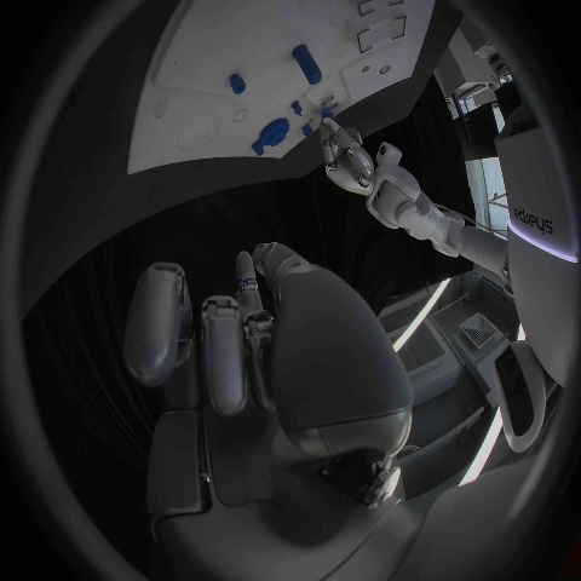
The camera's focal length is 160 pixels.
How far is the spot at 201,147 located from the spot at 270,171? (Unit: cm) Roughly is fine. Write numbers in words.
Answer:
Thirty centimetres.
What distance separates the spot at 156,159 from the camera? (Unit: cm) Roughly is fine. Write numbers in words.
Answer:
Fourteen centimetres.
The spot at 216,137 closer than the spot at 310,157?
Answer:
Yes.
